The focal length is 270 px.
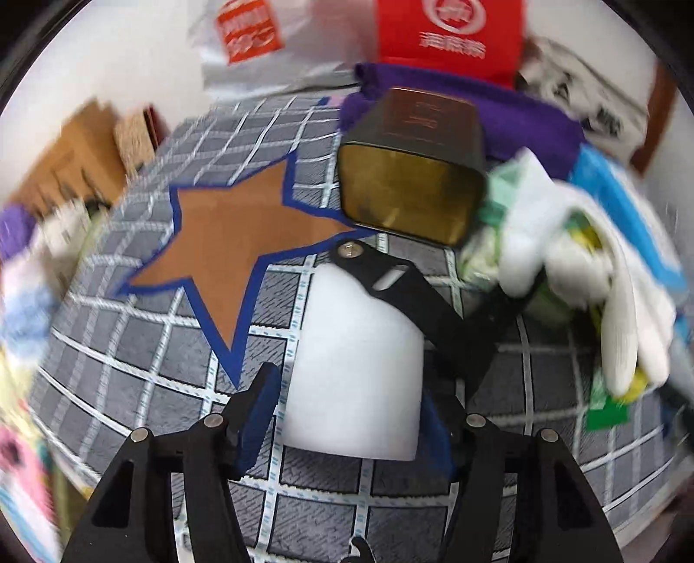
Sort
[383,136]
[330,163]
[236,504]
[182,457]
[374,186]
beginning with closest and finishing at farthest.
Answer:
[182,457], [236,504], [383,136], [374,186], [330,163]

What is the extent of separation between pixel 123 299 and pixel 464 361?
22.0 cm

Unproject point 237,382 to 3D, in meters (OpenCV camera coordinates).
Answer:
(-0.054, 0.042, 0.125)

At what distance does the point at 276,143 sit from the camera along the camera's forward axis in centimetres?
22.8

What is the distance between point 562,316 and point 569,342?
24 mm

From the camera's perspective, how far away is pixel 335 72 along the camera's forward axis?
10.68 inches

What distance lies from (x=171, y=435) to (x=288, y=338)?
0.251ft

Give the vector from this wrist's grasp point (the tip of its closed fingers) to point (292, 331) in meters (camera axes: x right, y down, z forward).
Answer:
(-0.026, -0.019, 0.004)

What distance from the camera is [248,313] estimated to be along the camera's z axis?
0.14 meters

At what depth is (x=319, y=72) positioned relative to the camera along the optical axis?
0.27 metres

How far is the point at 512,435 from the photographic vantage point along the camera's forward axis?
0.07 metres

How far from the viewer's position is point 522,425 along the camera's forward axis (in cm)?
10.5

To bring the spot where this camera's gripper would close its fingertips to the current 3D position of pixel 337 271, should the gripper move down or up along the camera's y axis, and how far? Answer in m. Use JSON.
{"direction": "up", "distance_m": 0.048}

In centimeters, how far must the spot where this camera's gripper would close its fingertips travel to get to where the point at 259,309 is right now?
5.6

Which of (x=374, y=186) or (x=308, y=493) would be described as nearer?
(x=308, y=493)

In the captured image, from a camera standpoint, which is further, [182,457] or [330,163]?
[330,163]

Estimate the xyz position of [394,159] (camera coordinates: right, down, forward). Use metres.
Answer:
(0.026, -0.070, 0.117)

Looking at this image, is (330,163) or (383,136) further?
(330,163)

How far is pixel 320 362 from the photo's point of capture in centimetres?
9.8

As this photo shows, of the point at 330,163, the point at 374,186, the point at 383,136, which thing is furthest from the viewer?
the point at 330,163

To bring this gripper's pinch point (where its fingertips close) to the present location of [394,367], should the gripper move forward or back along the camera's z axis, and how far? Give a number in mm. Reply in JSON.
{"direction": "back", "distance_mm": 35}

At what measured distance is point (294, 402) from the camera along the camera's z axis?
0.311 ft

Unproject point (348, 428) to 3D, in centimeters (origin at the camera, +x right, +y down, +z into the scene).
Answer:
(0.2, 4.6, 8.8)

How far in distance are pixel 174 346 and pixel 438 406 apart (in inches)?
5.65

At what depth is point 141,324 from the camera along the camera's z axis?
140mm

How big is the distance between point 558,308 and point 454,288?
0.212 ft

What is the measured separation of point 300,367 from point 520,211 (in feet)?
0.39
